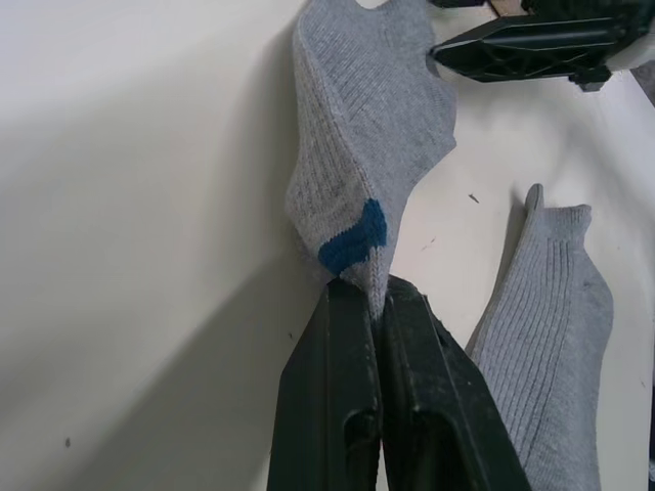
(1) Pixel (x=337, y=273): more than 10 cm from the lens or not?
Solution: No
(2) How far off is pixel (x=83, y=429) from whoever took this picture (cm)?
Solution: 8
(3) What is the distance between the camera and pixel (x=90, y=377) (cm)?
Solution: 9
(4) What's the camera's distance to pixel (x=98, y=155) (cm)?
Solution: 10
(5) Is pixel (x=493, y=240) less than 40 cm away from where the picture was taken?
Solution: Yes
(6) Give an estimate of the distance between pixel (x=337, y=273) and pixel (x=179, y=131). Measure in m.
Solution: 0.06
